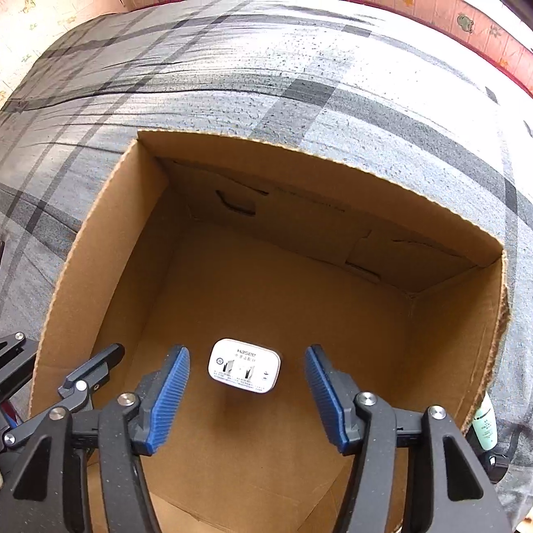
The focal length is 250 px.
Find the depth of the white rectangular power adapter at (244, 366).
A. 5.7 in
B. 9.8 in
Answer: A. 5.7 in
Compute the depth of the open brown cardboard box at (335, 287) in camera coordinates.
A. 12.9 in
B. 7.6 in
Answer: B. 7.6 in
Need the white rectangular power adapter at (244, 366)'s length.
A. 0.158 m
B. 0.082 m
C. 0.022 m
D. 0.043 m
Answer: D. 0.043 m
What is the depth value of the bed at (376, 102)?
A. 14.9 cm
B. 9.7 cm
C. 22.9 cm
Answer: C. 22.9 cm
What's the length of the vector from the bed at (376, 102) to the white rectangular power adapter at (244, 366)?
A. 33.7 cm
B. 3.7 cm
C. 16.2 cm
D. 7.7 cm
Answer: A. 33.7 cm
